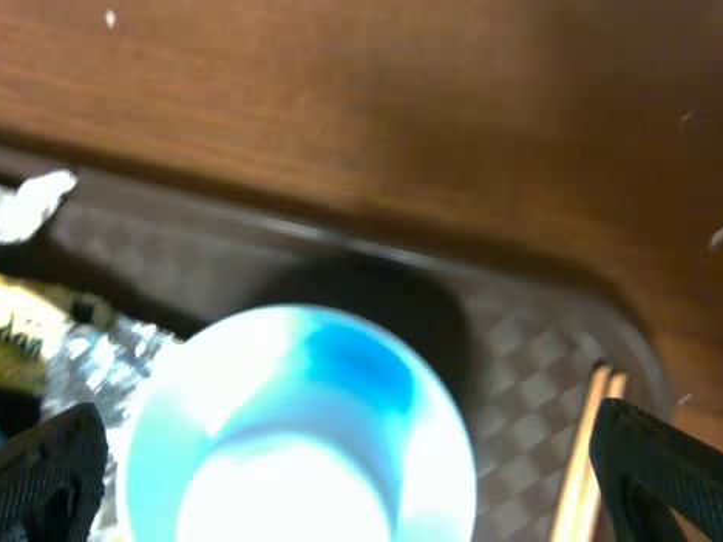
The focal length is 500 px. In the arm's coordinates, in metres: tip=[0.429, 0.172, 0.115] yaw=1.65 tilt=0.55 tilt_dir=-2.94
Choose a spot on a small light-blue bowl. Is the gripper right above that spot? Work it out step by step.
Small light-blue bowl: at (298, 440)
Where the gripper would land: (350, 403)
Gap right in the picture ≈ -0.013 m
Gap up in the picture ≈ -0.008 m
Picture right, in the arm's axes = (cos(yaw), sin(yaw)) = (cos(1.65), sin(1.65)) = (-0.079, 0.997)
Picture up, in the arm's axes = (-sin(yaw), cos(yaw)) = (-0.997, -0.079)
Move = gap right · picture right + gap up · picture up = -0.013 · (-0.079, 0.997) + (-0.008) · (-0.997, -0.079) = (0.009, -0.012) m
Target = tip + move = (0.429, 0.172) + (0.009, -0.012) = (0.438, 0.160) m
Distance to move = √(0.009² + (-0.012)²) = 0.015 m
Lined up (within 0.02 m)? 0.015 < 0.02, so yes
